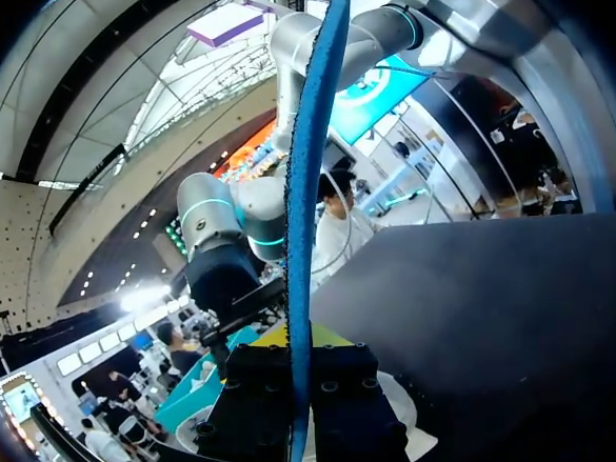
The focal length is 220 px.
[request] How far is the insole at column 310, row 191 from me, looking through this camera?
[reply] 0.2 feet
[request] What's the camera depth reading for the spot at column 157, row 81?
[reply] 11.4 feet
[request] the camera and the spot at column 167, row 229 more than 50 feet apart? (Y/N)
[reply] N
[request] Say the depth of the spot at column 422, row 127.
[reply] 8.2 feet
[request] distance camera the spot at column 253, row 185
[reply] 1.3 feet
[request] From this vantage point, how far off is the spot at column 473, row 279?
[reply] 0.9 feet
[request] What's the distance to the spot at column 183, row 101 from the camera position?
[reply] 14.8 feet
